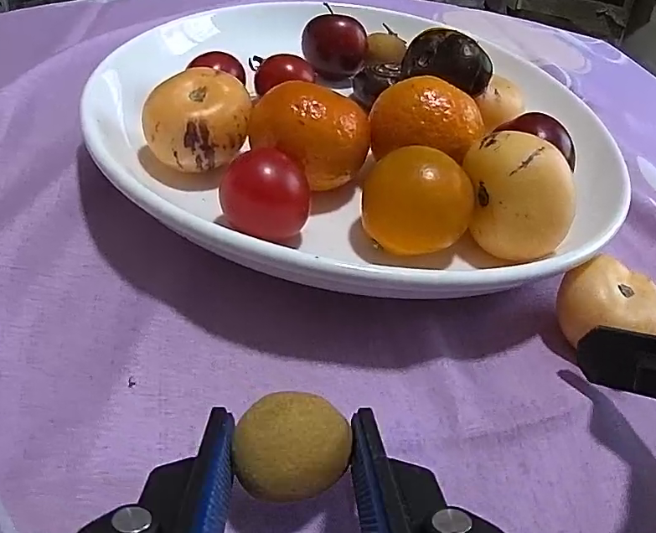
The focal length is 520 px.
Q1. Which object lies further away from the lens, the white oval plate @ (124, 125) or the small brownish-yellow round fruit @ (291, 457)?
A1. The white oval plate.

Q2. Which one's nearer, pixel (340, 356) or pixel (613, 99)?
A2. Pixel (340, 356).

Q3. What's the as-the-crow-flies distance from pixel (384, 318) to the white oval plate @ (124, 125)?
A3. 14 cm.

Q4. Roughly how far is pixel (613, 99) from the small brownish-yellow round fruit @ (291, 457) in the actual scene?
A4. 42 cm.

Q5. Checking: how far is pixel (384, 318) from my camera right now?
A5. 17 cm.

